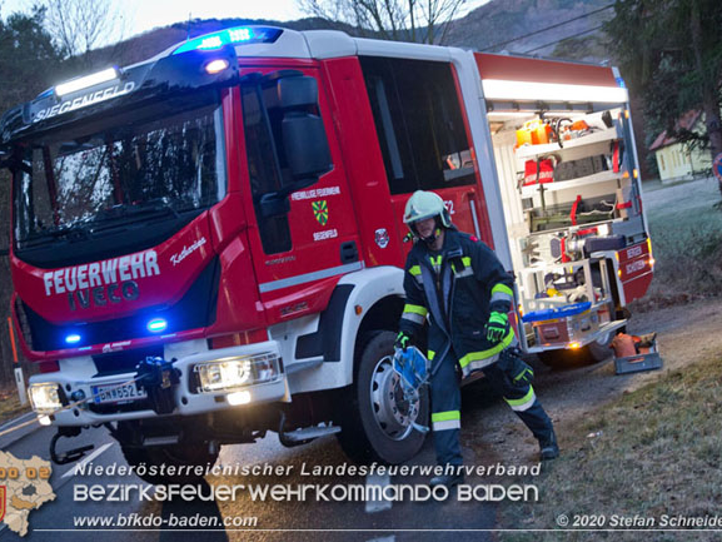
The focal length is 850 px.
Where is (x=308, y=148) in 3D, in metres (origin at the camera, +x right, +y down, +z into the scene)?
(-0.32, -0.75, 5.16)

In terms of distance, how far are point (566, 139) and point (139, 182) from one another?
19.8 feet

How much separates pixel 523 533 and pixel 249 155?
2726 mm

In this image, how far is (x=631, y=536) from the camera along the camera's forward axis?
13.6 ft

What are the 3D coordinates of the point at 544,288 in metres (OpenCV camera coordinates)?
(2.06, 0.20, 9.53)

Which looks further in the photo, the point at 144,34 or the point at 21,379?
the point at 144,34

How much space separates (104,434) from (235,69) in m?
5.82

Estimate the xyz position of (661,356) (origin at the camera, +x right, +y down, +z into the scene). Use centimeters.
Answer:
(310, 88, 878)

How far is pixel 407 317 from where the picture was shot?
5.64 metres

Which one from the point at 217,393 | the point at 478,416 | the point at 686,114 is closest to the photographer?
the point at 217,393

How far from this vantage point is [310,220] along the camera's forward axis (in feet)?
18.6

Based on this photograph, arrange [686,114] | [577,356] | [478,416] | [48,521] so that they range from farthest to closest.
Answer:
[686,114] > [577,356] > [478,416] > [48,521]

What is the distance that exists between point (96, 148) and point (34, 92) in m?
17.7

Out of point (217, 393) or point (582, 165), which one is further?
point (582, 165)

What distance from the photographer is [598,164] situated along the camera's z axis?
1024 cm

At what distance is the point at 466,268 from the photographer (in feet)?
18.2

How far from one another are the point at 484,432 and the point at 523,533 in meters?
2.50

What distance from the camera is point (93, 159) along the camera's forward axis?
220 inches

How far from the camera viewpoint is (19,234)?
5.86 metres

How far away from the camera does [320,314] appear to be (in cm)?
569

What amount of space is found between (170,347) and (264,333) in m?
0.60

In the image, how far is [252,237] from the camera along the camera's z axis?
5.21 m

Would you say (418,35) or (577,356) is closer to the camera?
(577,356)
